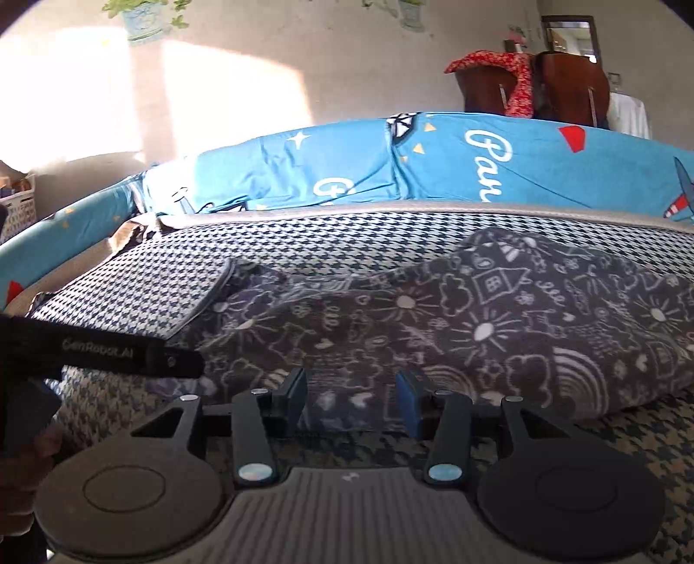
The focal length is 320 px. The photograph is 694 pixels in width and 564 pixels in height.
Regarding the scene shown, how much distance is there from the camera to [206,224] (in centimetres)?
64.4

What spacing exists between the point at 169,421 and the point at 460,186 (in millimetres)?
548

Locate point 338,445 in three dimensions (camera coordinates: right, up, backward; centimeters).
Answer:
(-0.6, -8.7, -17.9)

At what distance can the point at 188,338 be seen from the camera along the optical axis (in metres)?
0.252

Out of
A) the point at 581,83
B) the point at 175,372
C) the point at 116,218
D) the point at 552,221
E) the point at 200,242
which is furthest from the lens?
the point at 581,83

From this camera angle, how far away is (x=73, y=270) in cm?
51.7

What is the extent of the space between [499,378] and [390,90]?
144.7 centimetres

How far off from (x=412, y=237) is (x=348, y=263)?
0.103 meters

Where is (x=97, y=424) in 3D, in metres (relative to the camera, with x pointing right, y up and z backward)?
(-0.230, -0.114, -0.212)

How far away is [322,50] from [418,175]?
928mm

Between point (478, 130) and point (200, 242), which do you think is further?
point (200, 242)

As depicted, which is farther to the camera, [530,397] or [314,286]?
[314,286]

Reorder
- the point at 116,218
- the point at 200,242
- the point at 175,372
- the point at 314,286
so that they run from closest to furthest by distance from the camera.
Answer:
the point at 175,372, the point at 314,286, the point at 200,242, the point at 116,218

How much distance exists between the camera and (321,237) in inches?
18.96

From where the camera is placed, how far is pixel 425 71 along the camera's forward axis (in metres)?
1.269

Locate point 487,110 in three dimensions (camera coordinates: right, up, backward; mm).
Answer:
(657, 897, -1237)

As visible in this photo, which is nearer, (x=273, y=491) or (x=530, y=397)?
(x=273, y=491)

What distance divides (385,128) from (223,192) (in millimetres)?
372

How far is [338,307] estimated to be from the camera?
0.856 feet

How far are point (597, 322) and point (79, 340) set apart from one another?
0.298 metres

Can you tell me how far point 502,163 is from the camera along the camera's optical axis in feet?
1.552

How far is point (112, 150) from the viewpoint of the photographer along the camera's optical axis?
2.426 ft

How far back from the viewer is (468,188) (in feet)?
1.661
